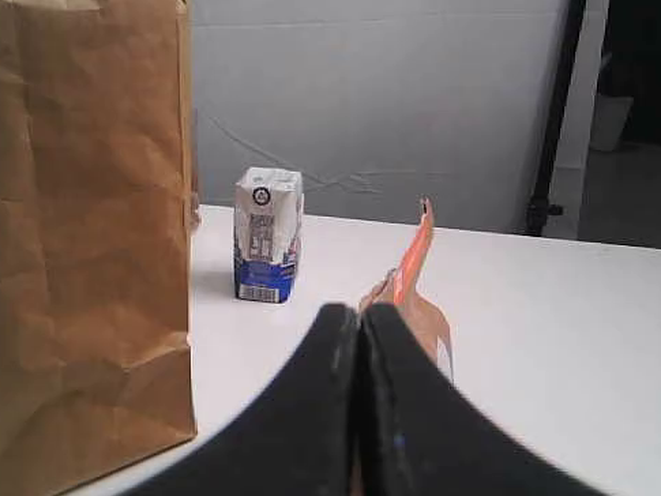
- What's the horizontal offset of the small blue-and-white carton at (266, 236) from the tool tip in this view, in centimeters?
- Something like 6.0 centimeters to the left.
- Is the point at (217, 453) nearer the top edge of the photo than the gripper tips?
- No.
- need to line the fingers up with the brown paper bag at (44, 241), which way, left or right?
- left
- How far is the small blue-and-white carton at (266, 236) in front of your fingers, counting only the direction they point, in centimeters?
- 36.7 centimeters or so.
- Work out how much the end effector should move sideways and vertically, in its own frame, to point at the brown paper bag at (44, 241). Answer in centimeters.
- It's 13.2 centimeters to the left and 4.6 centimeters down.
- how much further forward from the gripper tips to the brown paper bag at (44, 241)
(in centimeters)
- Close to 16.9 centimeters.
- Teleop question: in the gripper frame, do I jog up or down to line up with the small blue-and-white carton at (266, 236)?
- You'd move down.
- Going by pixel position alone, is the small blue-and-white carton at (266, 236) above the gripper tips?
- Yes.
